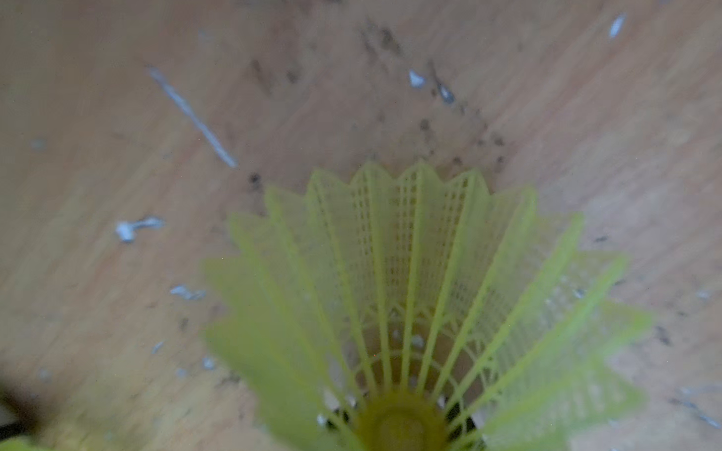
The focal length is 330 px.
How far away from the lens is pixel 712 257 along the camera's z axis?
0.074 meters

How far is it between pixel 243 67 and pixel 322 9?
24 mm

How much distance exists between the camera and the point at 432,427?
0.270ft

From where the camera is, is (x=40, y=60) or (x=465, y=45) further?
(x=40, y=60)

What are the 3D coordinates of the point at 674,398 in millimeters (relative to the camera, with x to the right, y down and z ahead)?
(85, 43, 83)

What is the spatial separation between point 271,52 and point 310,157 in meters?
0.025

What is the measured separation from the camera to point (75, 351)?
123 mm

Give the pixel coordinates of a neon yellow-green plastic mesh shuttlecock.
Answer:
[412, 323]

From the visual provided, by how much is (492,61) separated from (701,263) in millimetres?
68

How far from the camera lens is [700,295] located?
76 millimetres

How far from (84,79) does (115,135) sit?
0.016 metres

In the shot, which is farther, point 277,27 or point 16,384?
point 16,384

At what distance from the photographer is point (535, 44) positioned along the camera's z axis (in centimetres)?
7.3

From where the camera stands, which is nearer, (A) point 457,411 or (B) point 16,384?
(A) point 457,411

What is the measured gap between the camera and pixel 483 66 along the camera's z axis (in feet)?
0.251

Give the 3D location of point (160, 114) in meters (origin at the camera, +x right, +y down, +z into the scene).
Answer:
(-0.055, -0.028, 0.097)

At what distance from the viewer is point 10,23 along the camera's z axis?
100mm

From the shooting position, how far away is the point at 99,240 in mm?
110
